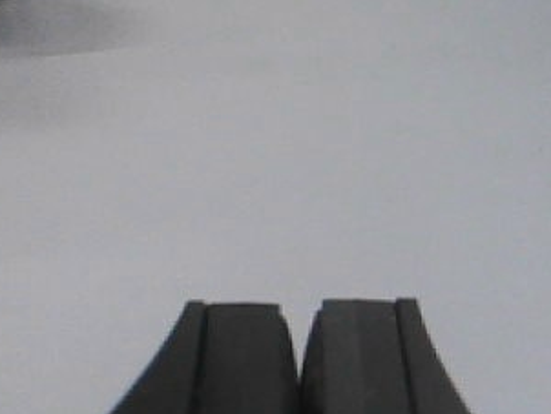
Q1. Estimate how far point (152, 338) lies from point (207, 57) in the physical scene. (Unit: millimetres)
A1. 851 mm

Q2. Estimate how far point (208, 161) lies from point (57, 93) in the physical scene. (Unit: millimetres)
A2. 475 mm

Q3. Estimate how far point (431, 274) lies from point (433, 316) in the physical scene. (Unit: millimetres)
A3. 87 mm

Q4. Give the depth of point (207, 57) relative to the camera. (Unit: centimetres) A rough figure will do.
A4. 203 cm

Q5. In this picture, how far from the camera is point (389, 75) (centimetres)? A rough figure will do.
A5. 187 cm

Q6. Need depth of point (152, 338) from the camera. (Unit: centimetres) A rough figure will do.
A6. 137 cm

